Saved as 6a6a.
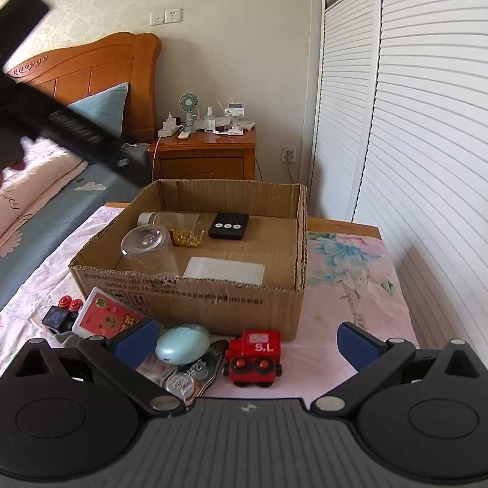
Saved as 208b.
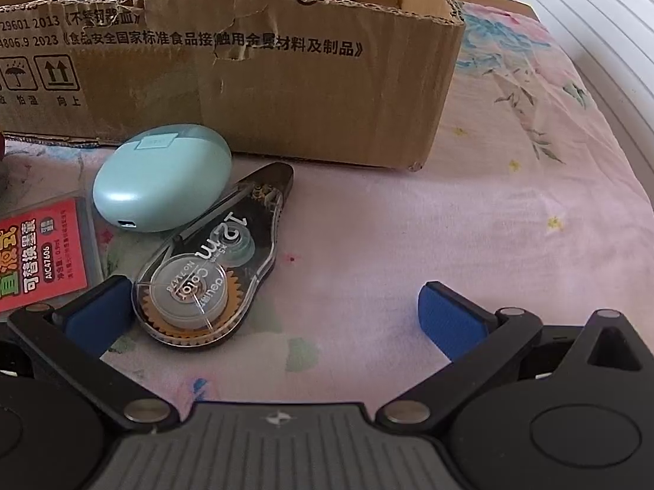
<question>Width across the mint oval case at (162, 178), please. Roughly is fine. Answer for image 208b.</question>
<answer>54 mm</answer>
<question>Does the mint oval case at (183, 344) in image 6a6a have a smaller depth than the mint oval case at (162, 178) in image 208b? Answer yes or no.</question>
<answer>no</answer>
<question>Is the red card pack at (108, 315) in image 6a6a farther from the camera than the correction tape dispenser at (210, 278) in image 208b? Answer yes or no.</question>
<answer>yes</answer>
